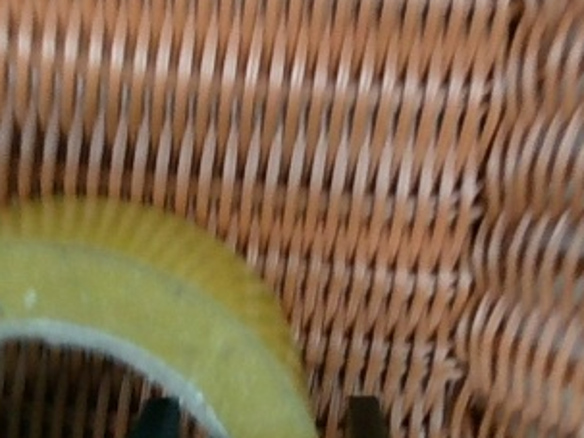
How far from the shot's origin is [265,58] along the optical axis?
0.568 feet

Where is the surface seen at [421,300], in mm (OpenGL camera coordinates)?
(32, -20, -183)

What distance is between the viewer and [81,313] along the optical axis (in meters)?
0.128

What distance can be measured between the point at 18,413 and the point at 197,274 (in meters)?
0.078

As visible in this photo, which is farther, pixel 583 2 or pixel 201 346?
pixel 583 2

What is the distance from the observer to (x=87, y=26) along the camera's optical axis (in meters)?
0.169

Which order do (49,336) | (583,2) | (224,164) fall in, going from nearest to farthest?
(49,336) → (583,2) → (224,164)

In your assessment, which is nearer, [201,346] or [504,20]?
[201,346]

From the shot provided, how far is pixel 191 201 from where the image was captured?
0.586 ft

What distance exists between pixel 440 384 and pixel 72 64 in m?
0.117

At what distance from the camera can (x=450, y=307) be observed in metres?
0.184

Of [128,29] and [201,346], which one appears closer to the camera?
[201,346]

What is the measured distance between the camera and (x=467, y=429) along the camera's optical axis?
183 mm

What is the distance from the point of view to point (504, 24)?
0.558 feet

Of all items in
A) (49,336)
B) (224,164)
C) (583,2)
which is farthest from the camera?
(224,164)

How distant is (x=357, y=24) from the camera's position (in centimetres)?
17.0

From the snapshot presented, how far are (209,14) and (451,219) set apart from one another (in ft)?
0.247

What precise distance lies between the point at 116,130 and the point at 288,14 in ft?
0.158

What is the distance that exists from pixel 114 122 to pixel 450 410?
10.8 centimetres

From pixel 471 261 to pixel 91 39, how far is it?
0.340 ft

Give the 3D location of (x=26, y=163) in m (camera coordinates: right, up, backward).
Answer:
(-0.061, 0.013, -0.173)

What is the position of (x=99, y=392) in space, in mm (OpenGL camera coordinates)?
(-47, -42, -186)

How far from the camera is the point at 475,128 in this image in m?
0.176
